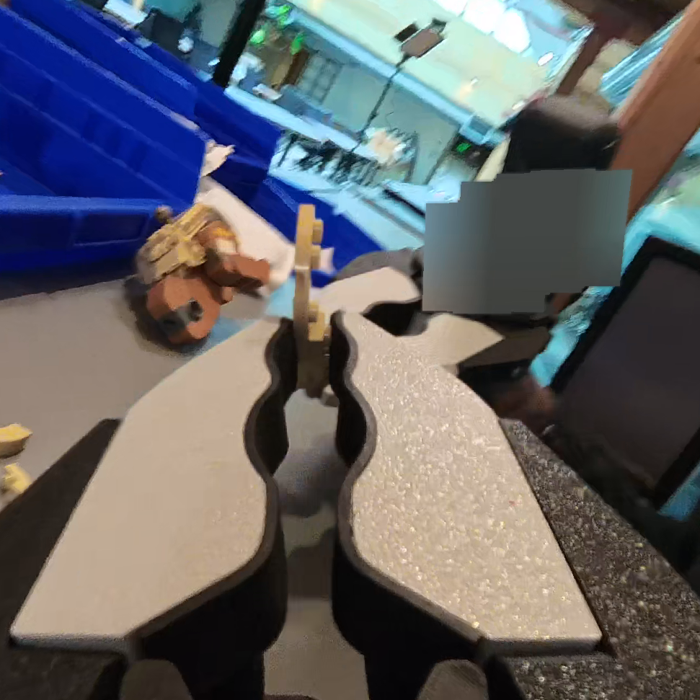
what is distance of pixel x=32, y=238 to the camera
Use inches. 12 inches
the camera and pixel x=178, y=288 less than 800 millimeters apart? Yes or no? yes
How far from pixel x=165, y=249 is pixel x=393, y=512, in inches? 12 inches
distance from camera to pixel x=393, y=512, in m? 0.08 meters
